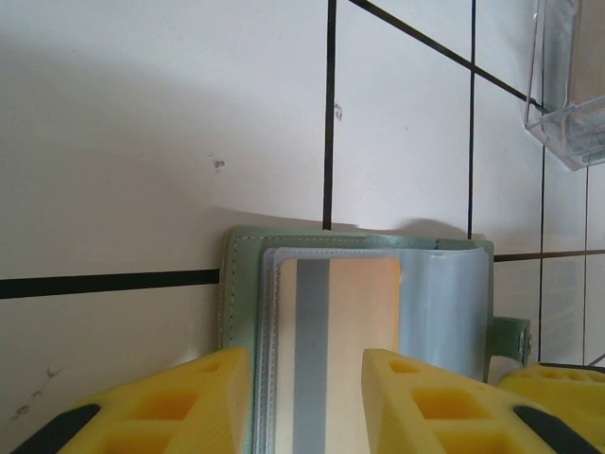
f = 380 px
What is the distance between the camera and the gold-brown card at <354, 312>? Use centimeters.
12.3
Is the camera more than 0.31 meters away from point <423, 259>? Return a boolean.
false
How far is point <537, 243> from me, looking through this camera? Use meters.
0.250
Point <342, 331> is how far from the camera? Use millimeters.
120
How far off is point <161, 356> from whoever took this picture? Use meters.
0.096
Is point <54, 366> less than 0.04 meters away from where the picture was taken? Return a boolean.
false
